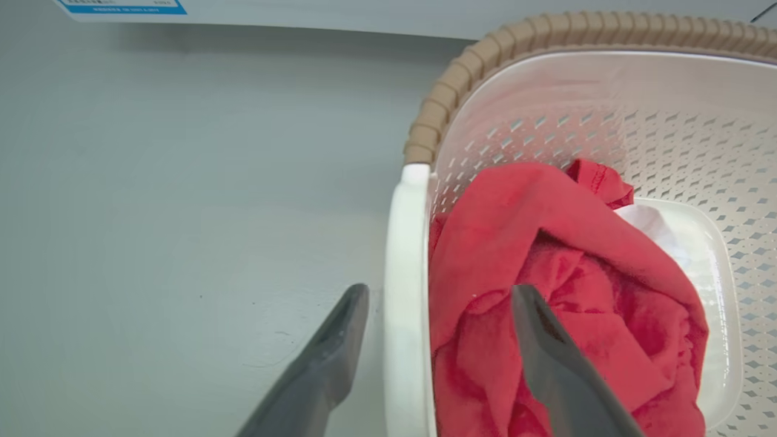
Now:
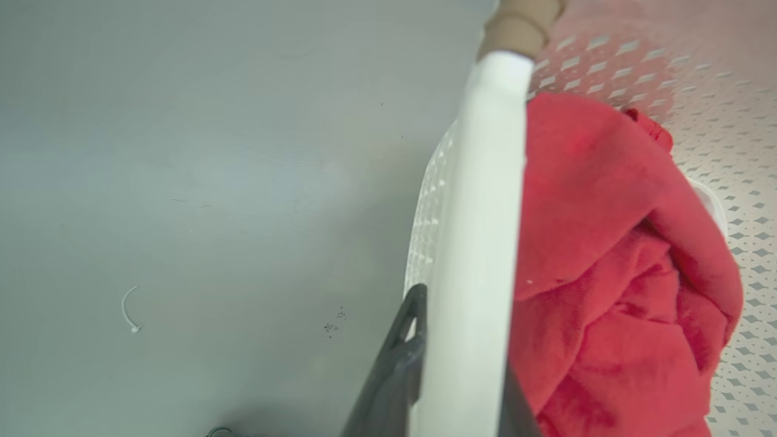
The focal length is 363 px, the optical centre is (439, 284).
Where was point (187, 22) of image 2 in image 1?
[154, 381]
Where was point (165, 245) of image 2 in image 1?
out of view
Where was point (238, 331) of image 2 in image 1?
out of view
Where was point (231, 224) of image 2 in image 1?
out of view
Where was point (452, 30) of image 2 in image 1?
hidden
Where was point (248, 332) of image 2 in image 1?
out of view
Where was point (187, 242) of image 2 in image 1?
out of view
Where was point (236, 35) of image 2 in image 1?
[218, 379]
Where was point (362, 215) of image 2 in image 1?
out of view
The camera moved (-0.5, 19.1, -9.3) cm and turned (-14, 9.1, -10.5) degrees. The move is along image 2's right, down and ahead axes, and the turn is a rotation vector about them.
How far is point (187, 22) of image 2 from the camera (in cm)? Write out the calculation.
Same point in image 1: (154, 381)
Lens distortion: too large to triangulate
Estimated depth ≈ 28.6 cm
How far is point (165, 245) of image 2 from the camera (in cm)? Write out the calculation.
Same point in image 1: out of view, so can't triangulate
Estimated depth ≈ 30.2 cm
